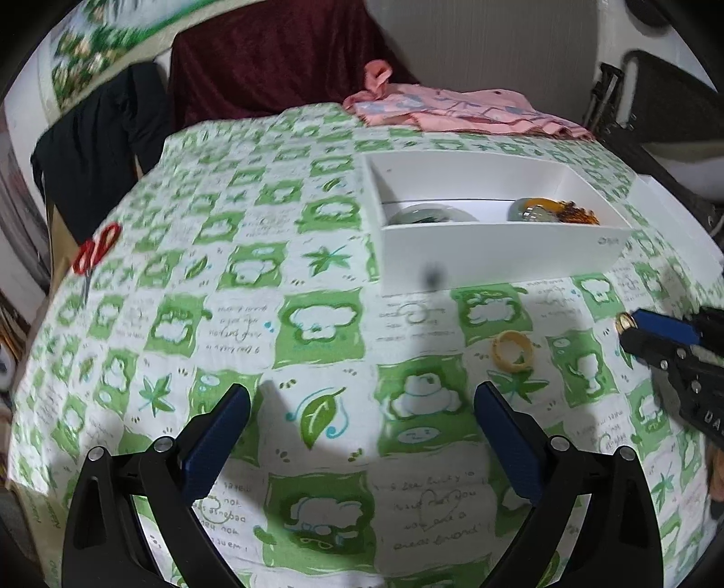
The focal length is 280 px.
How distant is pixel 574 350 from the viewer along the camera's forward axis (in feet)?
0.397

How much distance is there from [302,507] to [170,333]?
4.96 inches

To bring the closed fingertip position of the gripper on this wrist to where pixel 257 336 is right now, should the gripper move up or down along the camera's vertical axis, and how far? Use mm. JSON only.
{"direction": "up", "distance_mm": 20}

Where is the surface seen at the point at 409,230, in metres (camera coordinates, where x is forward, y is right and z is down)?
(0.118, 0.020, -0.034)

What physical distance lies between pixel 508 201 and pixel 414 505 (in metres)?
0.235

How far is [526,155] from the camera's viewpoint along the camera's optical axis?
0.282 metres

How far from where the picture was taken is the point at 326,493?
9.2cm

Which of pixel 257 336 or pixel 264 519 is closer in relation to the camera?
pixel 264 519

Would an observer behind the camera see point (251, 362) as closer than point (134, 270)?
Yes

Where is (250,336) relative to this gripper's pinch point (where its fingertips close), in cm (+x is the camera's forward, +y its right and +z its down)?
(0.8, -5.9, -2.0)

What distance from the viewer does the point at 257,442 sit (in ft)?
0.345

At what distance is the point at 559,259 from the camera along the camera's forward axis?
139mm

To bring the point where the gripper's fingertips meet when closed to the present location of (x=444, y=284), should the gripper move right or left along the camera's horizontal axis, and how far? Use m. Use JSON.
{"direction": "right", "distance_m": 0.045}

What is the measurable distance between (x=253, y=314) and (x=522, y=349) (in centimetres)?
14.5

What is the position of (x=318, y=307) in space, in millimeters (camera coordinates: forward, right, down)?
(147, -24, 0)

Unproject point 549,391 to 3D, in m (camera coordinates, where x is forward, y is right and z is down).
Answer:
(0.109, 0.090, 0.041)

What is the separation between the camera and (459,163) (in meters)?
0.182

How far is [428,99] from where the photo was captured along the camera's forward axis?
38.7cm

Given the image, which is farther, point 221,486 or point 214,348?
point 214,348

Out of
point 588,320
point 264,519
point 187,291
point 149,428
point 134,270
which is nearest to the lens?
point 264,519

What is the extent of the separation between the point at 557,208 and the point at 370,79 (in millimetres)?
451

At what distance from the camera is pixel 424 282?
0.146m

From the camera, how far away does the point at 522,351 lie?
0.124 metres

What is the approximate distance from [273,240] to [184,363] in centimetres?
10.3

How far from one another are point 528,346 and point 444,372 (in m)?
0.049

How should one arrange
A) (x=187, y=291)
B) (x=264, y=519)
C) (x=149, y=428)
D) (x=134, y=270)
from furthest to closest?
(x=134, y=270) → (x=187, y=291) → (x=149, y=428) → (x=264, y=519)

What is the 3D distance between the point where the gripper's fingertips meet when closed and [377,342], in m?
0.020
